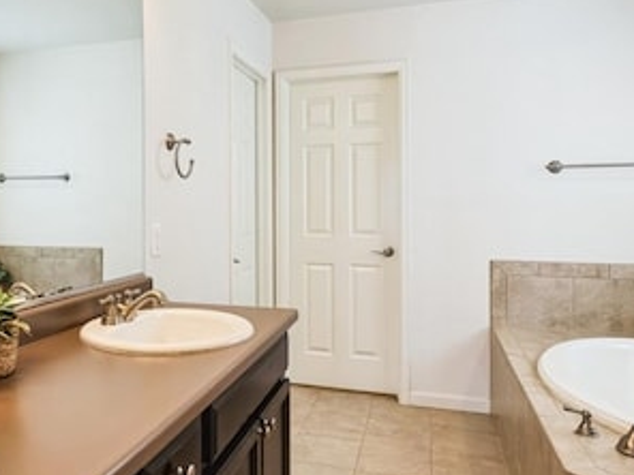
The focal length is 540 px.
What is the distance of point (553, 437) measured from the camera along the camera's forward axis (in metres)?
1.90

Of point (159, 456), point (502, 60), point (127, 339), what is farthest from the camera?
point (502, 60)

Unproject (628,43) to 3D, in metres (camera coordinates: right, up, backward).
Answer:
(1.59, 1.04, -3.16)

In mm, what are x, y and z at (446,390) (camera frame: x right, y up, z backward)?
(704, -885, -3428)

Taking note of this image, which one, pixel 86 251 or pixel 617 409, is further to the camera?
pixel 617 409

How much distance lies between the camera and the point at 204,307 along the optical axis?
1.79 metres

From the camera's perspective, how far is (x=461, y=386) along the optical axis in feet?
11.2

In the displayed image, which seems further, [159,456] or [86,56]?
[86,56]

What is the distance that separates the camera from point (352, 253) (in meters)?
3.55

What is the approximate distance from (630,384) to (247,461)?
221 cm

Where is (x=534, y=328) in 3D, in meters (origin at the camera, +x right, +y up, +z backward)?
(1.14, -0.49, -3.29)

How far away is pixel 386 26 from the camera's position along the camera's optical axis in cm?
334

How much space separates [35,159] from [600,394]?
8.74ft

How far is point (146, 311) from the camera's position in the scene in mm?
1633

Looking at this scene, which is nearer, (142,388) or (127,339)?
(142,388)

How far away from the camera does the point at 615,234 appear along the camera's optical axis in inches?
128

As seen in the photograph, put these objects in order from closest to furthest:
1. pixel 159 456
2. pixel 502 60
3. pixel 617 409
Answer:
1. pixel 159 456
2. pixel 617 409
3. pixel 502 60

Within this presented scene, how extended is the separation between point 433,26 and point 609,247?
1552 millimetres

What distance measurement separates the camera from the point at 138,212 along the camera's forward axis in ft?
5.80

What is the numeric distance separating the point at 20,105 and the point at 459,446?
8.55ft

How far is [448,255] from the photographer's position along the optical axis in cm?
338

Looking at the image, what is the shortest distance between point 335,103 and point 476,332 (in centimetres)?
161

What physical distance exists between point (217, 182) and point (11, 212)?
1317 millimetres
